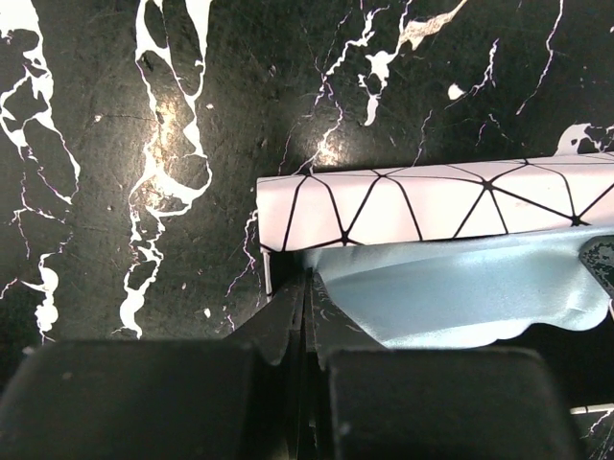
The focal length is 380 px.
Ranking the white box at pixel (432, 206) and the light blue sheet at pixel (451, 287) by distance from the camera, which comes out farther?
light blue sheet

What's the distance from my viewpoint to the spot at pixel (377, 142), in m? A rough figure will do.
0.14

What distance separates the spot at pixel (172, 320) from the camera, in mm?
158

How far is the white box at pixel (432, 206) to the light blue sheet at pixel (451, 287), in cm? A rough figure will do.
5

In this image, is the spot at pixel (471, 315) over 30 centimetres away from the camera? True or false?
false

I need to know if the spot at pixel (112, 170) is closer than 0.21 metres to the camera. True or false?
true

